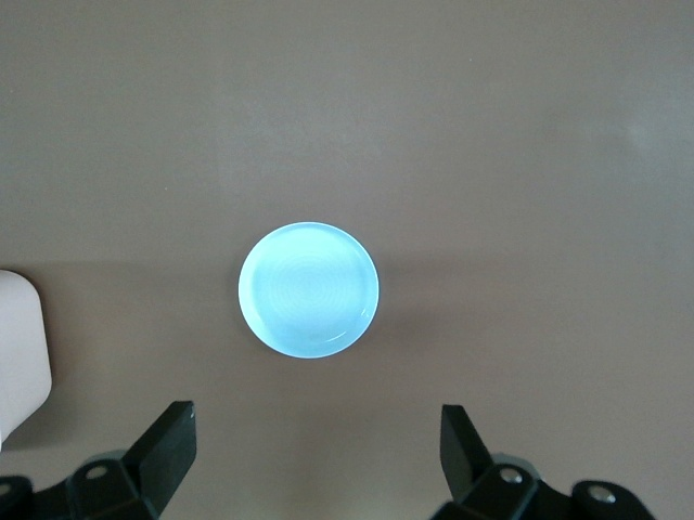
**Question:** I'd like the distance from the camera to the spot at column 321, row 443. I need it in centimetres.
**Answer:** 61.0 cm

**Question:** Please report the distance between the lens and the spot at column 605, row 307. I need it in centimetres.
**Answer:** 60.5 cm

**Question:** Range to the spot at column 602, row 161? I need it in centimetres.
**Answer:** 57.2 cm

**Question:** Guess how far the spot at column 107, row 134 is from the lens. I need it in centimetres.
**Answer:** 52.8 cm

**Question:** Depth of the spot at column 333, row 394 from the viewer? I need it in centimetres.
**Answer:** 59.9 cm

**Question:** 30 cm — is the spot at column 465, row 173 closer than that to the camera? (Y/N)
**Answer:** N

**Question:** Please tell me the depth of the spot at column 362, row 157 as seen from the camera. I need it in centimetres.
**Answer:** 55.2 cm

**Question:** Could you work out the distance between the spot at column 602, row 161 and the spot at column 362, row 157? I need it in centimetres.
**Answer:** 33.1 cm

